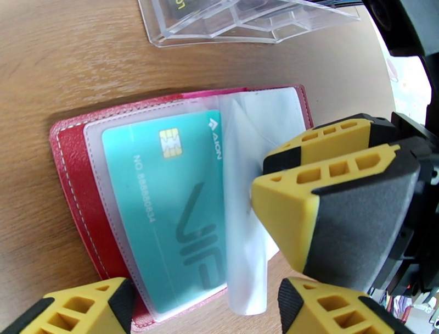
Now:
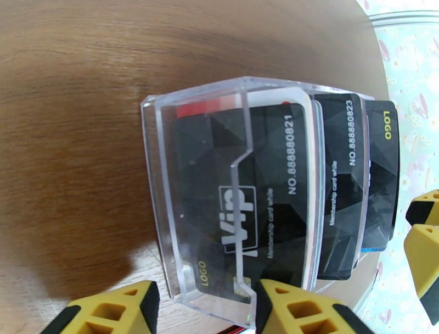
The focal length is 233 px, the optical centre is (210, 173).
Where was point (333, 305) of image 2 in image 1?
on the gripper
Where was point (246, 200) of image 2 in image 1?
moved
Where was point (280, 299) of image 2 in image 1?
on the gripper
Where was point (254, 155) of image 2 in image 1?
moved
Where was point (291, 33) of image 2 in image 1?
out of view
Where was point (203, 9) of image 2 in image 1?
out of view
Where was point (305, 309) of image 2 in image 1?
on the gripper
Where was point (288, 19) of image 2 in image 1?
out of view
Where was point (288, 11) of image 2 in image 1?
out of view
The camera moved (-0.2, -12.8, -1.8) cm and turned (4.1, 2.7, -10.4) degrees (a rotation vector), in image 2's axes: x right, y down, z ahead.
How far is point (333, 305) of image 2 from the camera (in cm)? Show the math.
Match in image 1: it moves with the camera, so can't triangulate
Estimated depth ≈ 6.0 cm
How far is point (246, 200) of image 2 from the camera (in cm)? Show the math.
Match in image 1: it moved, so can't triangulate
Estimated depth ≈ 7.8 cm
